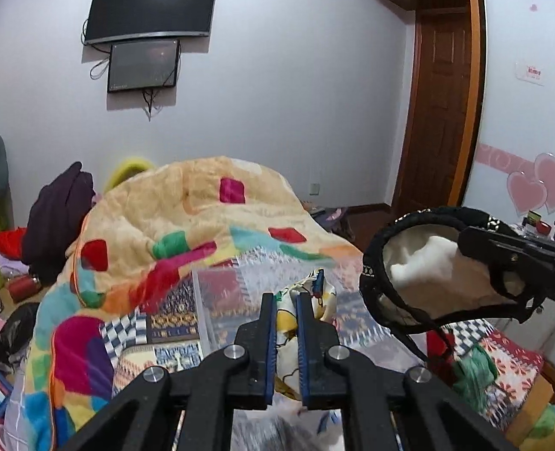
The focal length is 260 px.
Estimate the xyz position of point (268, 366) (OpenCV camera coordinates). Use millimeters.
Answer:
(-3, 45, 75)

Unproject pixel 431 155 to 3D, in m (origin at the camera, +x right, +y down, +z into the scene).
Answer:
(1.256, -0.590, 1.836)

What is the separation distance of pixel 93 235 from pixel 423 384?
75.7cm

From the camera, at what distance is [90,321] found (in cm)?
37.3

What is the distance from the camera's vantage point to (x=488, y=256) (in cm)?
10.8

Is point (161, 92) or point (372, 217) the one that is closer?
point (161, 92)

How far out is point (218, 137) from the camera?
154.4cm

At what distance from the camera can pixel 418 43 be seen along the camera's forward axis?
1.650 metres

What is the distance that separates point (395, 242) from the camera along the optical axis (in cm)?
17.0

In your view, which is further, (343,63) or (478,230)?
(343,63)

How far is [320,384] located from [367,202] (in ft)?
7.987

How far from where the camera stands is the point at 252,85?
4.845 feet

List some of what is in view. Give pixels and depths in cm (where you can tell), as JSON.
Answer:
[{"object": "wooden door", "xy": [441, 108], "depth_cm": 164.9}, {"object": "clear plastic box", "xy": [224, 296]}, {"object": "hat", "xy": [416, 270], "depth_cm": 15.5}]

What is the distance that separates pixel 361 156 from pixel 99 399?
222.7cm

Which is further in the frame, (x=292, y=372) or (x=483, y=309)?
(x=483, y=309)

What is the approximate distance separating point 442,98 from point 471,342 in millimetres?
2066

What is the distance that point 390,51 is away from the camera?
1734 millimetres

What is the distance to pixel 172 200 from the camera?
2.384 feet
